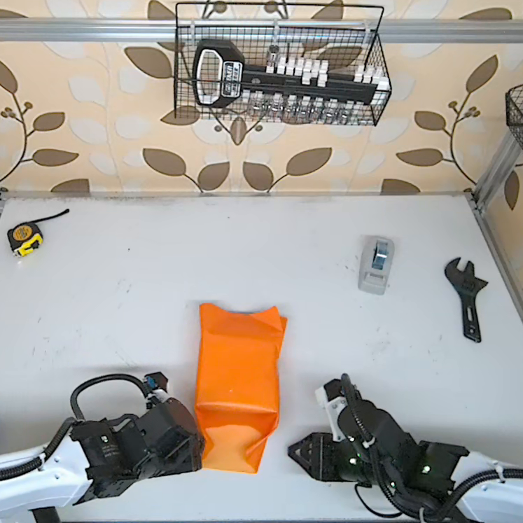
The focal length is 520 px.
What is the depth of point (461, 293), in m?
1.04
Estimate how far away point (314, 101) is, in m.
0.88
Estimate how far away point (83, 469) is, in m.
0.57
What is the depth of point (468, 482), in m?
0.58
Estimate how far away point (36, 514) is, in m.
0.66
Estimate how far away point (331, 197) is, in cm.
123.6
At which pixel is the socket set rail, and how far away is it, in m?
(222, 79), 0.862 m
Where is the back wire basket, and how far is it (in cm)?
(234, 63), 83.3 cm
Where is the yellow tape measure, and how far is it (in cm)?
(23, 238), 110.4 cm
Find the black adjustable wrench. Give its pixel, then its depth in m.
(465, 280), 1.058 m
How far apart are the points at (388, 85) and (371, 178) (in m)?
0.41
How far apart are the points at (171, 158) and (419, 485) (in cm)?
81.9
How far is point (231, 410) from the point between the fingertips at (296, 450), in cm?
12.6
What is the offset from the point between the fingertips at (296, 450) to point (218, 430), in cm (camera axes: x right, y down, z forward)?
-12.7, -2.4, 2.4
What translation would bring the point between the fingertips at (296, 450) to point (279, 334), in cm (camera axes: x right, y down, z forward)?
-1.5, -17.7, 8.7
